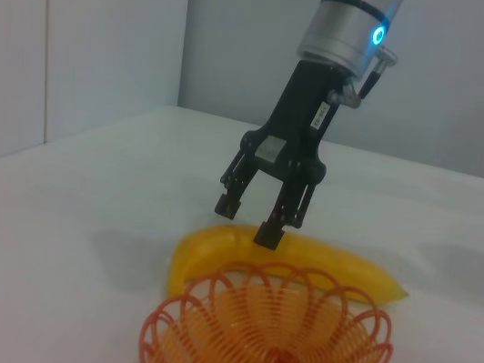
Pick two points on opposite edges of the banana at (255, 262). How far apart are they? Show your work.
True span ≈ 17.6 cm
Edge pixels: (171, 259), (378, 267)
Apparent span = √((378 − 171)² + (267 − 259)²) = 207 px
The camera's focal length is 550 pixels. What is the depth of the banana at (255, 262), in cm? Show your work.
Depth = focal length × true span / apparent span = 550 × 17.6 / 207 = 46.8 cm
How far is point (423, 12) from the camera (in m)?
0.904
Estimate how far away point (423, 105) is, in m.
0.942
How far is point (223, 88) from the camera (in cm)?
106.5
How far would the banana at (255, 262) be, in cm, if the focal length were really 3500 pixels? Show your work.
Depth = focal length × true span / apparent span = 3500 × 17.6 / 207 = 297.6 cm
